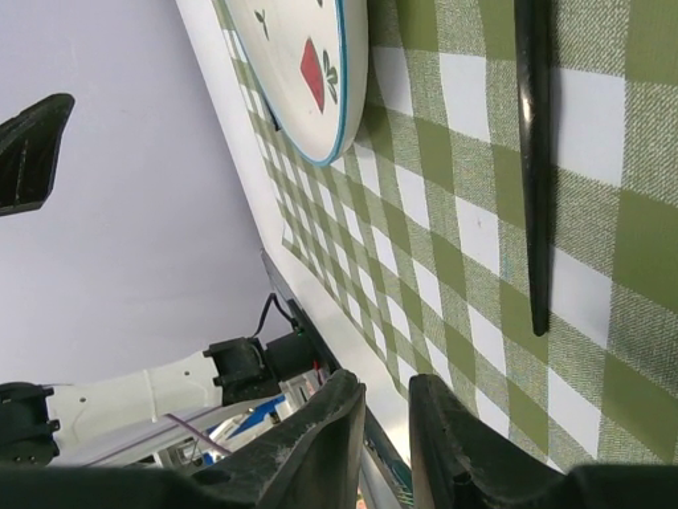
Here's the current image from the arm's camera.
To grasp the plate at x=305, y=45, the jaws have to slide left.
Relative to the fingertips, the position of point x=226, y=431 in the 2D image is lower.
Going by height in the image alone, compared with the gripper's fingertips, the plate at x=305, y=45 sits higher.
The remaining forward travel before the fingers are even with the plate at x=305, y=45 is 180 millimeters.
